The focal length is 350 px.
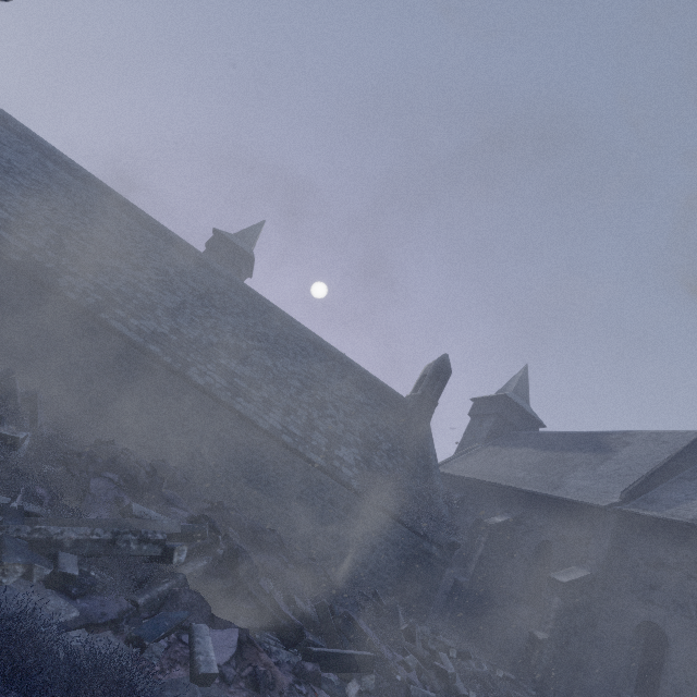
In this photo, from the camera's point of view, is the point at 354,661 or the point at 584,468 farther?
the point at 584,468

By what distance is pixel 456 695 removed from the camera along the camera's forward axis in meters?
7.55

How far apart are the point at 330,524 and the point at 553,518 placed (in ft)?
32.5

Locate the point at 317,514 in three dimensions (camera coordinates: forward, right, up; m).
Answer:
(12.19, -1.09, -5.81)

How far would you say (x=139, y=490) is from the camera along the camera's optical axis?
636 centimetres

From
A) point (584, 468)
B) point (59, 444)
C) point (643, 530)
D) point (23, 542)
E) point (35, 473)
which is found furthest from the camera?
point (584, 468)

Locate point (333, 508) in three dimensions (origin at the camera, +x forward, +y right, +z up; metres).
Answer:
(12.40, -0.52, -5.68)

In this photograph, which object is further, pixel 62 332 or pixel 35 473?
pixel 62 332

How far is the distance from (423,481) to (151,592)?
12.7m

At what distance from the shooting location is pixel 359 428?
1570cm

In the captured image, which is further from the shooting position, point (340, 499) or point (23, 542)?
point (340, 499)

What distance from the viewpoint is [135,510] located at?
5293 mm

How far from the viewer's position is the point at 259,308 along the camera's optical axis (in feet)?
62.0

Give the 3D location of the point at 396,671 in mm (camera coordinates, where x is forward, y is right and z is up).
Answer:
(6691, 931, -6200)

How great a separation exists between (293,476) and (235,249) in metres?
24.9

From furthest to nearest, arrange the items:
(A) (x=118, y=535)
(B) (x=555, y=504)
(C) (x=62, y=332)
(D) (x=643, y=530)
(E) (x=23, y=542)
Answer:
(B) (x=555, y=504) → (D) (x=643, y=530) → (C) (x=62, y=332) → (A) (x=118, y=535) → (E) (x=23, y=542)

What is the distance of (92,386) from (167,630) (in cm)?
962

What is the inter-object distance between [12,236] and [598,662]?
2365cm

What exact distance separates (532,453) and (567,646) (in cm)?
1130

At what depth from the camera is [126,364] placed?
11.5 metres

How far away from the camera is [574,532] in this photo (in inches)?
546

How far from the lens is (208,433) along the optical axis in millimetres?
11727

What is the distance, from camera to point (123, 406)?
11164mm
